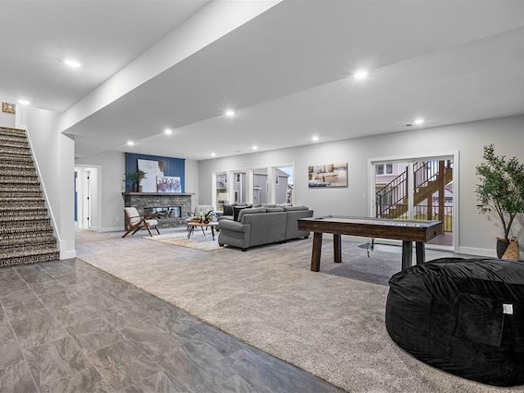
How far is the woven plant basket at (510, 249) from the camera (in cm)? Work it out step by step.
Edges: (513, 237), (513, 260)
Physical span ≈ 36.8 cm
Span in the image = 260 - 237 = 23 px
Focal length ≈ 280 px
Distance from the camera = focal length · physical span / span in the image = 280 · 36.8 / 23 = 448.0 cm
